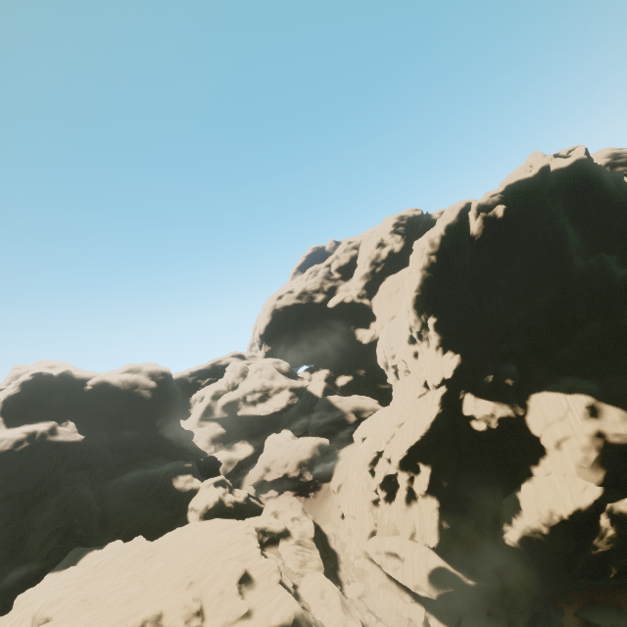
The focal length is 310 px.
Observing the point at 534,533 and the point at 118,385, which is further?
the point at 118,385

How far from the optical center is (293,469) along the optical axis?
64.7 metres

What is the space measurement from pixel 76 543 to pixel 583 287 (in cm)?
7477

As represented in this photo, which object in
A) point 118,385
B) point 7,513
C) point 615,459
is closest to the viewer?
point 615,459

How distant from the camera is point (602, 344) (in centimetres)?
3575

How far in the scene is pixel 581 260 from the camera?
135ft

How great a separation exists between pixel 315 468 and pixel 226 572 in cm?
3923

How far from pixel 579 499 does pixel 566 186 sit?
38.3 meters

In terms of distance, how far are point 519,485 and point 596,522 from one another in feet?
19.8

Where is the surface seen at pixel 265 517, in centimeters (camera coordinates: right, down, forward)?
(-722, 3105, 4766)

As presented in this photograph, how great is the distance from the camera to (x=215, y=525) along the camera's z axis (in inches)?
1652

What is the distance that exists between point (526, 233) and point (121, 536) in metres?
68.8

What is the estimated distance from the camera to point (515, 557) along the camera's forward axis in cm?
3036

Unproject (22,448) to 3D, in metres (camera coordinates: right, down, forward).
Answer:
(-43.46, 20.09, 46.75)

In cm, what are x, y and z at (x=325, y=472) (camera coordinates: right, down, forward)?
(262, 3402, 6700)

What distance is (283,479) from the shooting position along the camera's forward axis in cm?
6544

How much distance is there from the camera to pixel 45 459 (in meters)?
47.3

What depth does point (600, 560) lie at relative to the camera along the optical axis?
2661cm

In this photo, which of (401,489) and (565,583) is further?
(401,489)

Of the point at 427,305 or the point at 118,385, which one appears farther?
the point at 118,385

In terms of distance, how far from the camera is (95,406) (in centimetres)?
6394

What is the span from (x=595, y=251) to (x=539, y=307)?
11.0 m

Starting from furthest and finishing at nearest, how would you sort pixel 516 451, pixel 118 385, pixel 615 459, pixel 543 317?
pixel 118 385, pixel 543 317, pixel 516 451, pixel 615 459
